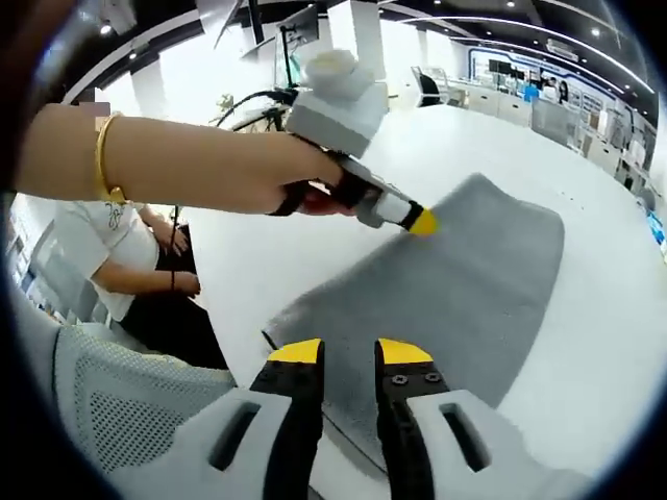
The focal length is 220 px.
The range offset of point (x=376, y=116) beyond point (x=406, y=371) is 67 millimeters.
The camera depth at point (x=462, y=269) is 210 millimeters.
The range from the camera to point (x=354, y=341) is 177 millimeters.
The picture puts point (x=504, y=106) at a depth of 1630 millimeters.
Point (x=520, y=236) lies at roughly 225 millimeters from the camera.
